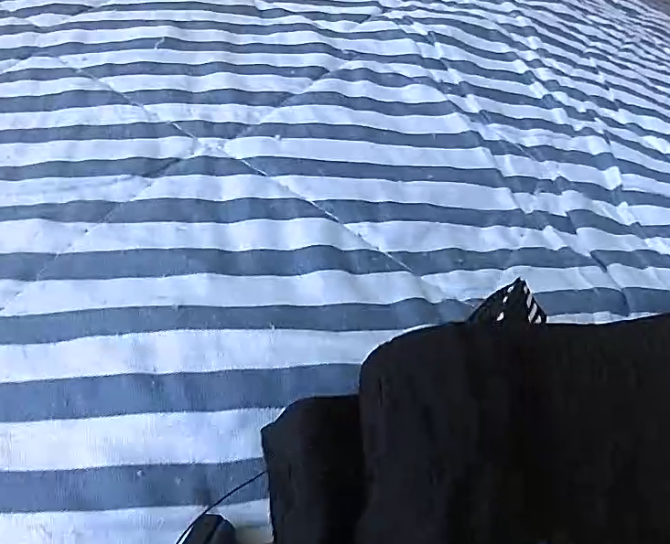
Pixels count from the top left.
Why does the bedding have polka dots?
It doesn't have polka dots; its pattern is stripes.
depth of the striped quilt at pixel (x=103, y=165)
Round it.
approx. 18 centimetres
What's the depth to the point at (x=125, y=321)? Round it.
approx. 14 centimetres
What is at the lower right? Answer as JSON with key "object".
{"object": "black cloth"}
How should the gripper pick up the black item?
Pinch a raised fold or edge of it and lift slowly, taking care not to grab the bedding underneath.
